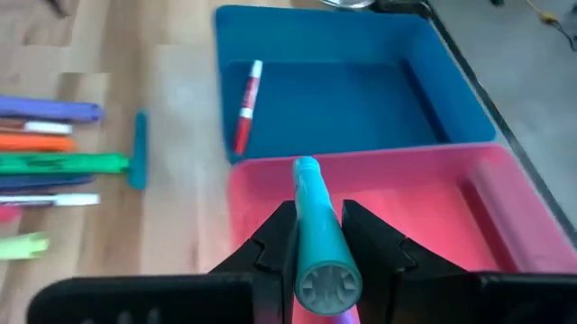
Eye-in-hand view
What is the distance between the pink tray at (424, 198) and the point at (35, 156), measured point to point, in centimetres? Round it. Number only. 35
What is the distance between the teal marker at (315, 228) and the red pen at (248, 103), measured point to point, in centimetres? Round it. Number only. 24
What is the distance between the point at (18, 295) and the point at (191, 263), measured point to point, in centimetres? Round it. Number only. 11
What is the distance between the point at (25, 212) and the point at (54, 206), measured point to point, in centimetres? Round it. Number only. 2
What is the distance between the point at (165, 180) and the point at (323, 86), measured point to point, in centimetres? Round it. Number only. 21
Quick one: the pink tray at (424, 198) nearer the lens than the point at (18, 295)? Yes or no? no
